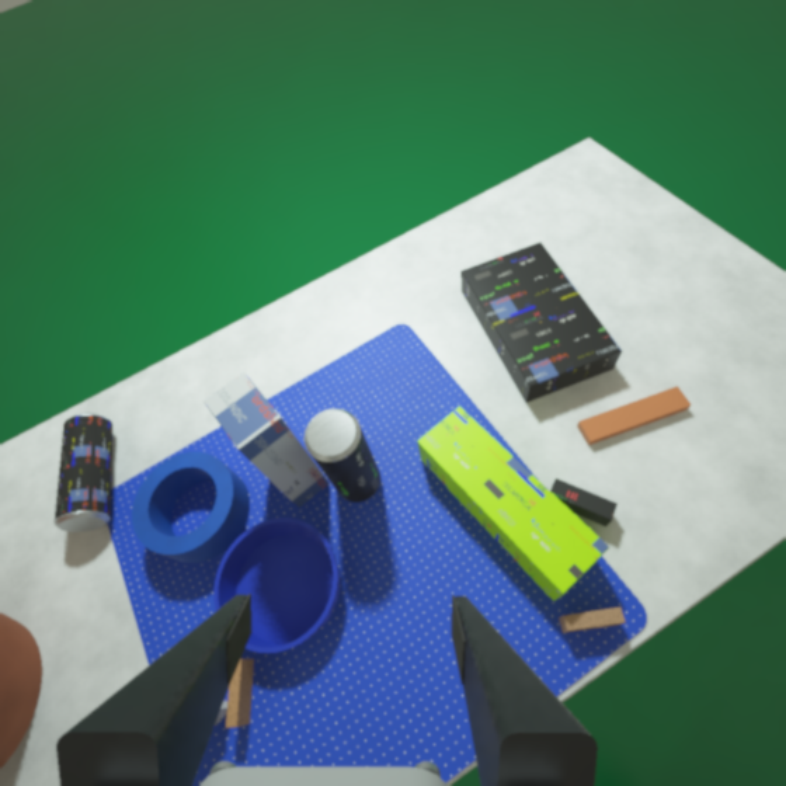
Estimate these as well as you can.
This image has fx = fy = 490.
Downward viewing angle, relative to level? 60°
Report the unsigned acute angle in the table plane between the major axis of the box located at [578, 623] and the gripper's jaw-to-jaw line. 7°
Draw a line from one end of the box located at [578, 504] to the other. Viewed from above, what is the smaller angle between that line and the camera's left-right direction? 28°
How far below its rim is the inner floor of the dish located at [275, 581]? 3.2 centimeters
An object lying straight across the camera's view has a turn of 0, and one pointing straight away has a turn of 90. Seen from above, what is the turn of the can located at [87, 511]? 75°
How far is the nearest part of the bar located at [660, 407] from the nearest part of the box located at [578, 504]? 6.1 centimeters
